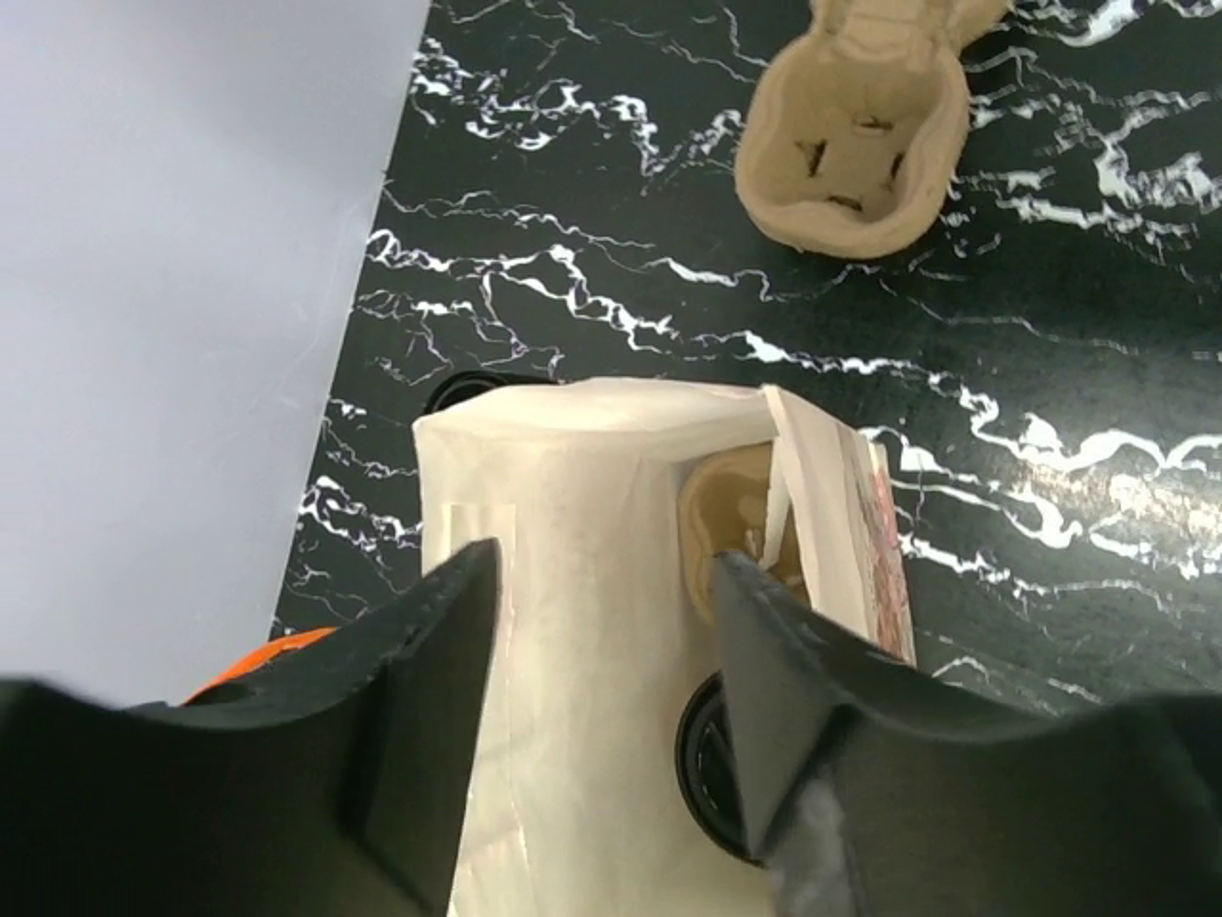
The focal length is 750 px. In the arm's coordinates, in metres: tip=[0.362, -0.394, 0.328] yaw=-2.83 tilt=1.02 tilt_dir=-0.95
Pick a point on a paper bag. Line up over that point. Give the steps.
Paper bag: at (569, 472)
Spot straight below the gripper: (845, 541)
Gap right in the image ≈ -0.082 m
Gap up in the image ≈ 0.029 m
Image right, in the arm's axes = (cos(yaw), sin(yaw)) = (cos(-2.83), sin(-2.83)) = (-0.952, -0.307)
Image up, in the arm's axes = (-sin(yaw), cos(yaw)) = (0.307, -0.952)
Move = gap right * image right + gap up * image up = -0.082 * (-0.952, -0.307) + 0.029 * (0.307, -0.952) = (0.087, -0.002) m
Goal = tip + move = (0.362, -0.394) + (0.087, -0.002) = (0.449, -0.396) m
Distance to move = sqrt(0.087^2 + (-0.002)^2) = 0.087 m
Lined up before moving (within 0.02 m)? 0.087 >= 0.02, so no
